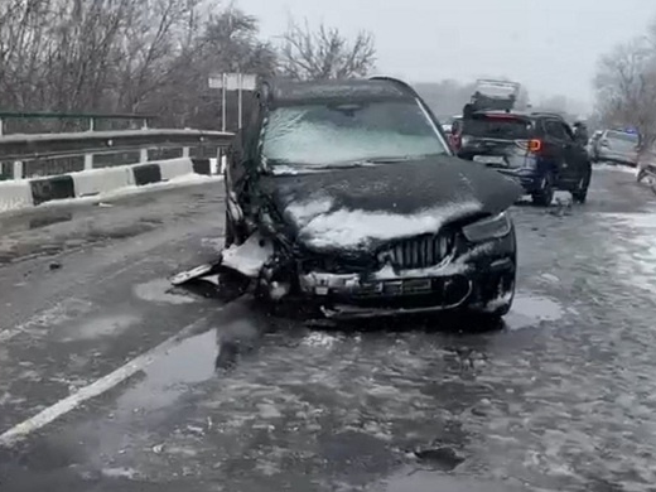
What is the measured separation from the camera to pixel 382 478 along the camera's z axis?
4.50 m

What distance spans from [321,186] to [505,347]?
1.90 metres

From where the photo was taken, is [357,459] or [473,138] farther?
[473,138]

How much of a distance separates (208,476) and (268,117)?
536 centimetres

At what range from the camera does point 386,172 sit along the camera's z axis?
8.26 m

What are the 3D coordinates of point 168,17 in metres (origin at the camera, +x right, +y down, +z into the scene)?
(-6.52, -9.36, 41.69)

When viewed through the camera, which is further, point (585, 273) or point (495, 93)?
point (495, 93)

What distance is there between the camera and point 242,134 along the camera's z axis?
33.1 ft

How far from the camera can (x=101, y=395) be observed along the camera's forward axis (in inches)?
222

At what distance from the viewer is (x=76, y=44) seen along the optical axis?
34.7 m

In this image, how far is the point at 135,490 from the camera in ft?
14.1

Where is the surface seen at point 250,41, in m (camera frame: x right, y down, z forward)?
(-4.89, -12.91, 64.26)

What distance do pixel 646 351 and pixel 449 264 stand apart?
1490 mm

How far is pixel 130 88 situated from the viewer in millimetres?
40180

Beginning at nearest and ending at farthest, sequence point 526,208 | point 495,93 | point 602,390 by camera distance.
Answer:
point 602,390, point 526,208, point 495,93

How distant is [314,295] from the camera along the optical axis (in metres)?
7.27

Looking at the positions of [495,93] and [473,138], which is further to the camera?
[495,93]

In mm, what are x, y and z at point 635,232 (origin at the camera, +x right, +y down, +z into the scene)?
(4468, -193, 14847)

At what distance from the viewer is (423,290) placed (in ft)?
23.7

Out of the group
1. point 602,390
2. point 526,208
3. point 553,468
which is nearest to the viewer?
point 553,468

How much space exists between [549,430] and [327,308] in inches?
95.4

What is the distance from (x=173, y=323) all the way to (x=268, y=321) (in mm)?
704

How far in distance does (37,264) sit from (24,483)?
596cm
